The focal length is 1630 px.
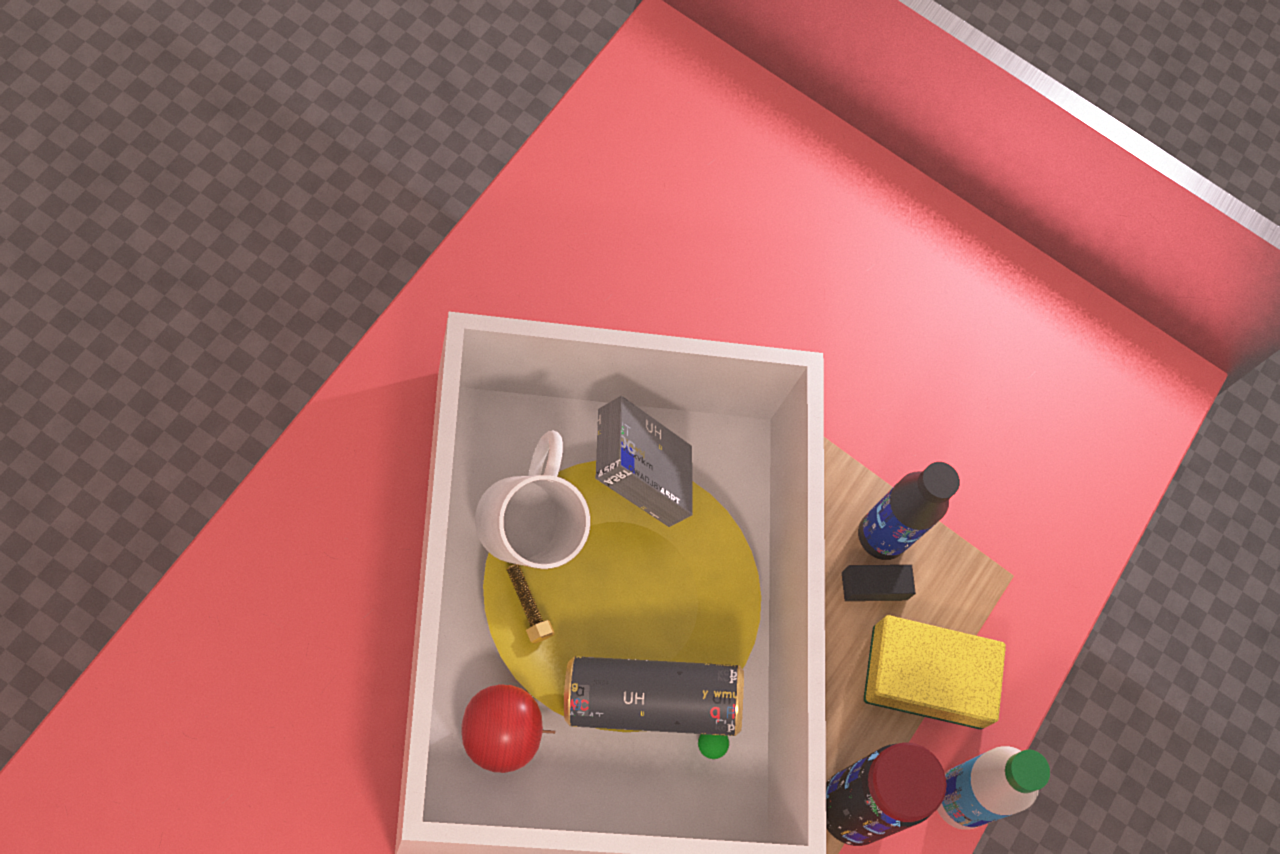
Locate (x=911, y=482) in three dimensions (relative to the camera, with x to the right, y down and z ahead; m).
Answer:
(0.214, 0.044, 1.282)

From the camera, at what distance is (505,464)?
4.424 feet

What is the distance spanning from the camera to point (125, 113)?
2153 millimetres

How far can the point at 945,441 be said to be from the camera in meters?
1.435

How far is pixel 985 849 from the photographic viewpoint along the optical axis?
2.003m

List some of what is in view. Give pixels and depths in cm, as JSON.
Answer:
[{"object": "can", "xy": [654, 696], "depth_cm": 121.4}, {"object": "sponge", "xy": [935, 672], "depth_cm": 131.7}]

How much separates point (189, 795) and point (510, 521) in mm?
317

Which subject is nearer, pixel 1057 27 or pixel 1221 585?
pixel 1221 585

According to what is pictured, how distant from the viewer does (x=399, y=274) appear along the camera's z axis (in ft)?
7.023

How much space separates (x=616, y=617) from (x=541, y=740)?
0.116 meters

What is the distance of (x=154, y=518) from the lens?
196.6cm

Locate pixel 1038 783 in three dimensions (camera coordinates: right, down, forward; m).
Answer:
(0.291, 0.261, 1.191)

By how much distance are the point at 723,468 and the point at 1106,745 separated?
949 millimetres

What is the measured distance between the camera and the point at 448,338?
1.253 meters

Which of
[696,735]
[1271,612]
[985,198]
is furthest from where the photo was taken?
[1271,612]

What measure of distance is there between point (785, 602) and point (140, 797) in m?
0.511

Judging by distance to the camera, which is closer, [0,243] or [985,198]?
[985,198]

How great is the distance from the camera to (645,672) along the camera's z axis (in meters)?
1.223
